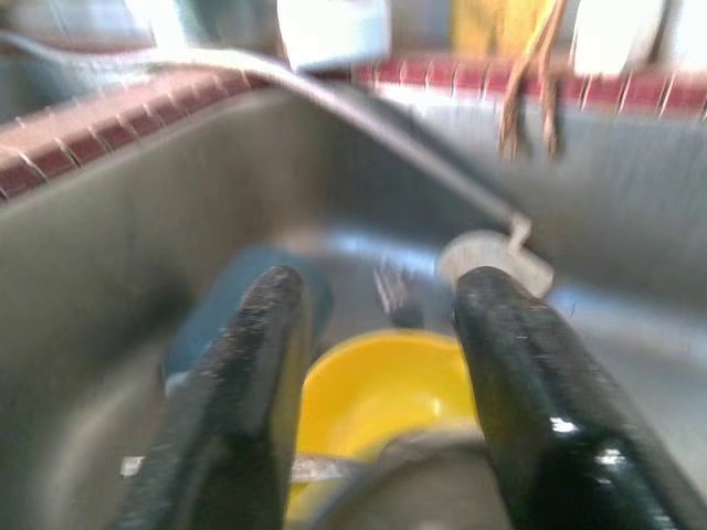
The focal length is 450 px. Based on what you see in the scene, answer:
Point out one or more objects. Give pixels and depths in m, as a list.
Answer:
- yellow bowl (381, 381): 0.244 m

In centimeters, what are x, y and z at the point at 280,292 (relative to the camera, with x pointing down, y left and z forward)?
(0.7, 1.5, 8.5)

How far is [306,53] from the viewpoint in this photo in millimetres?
317

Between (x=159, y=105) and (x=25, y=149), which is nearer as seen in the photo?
(x=25, y=149)

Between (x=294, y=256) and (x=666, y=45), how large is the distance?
250mm

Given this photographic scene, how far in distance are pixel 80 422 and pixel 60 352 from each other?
49mm

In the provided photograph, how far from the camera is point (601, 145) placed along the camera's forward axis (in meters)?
0.262

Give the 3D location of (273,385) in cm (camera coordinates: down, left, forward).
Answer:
(1.8, 1.2, 6.2)

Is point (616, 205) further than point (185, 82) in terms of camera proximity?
No

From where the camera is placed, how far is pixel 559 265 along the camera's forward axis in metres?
0.315

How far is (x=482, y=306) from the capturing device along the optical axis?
0.273 feet

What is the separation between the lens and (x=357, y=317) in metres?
0.334

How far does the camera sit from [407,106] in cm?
31.3

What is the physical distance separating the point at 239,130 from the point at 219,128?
0.053ft

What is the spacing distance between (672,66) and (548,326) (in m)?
0.257

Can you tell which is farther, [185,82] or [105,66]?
[105,66]

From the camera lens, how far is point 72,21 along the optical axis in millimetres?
610

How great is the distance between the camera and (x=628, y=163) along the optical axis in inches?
10.25
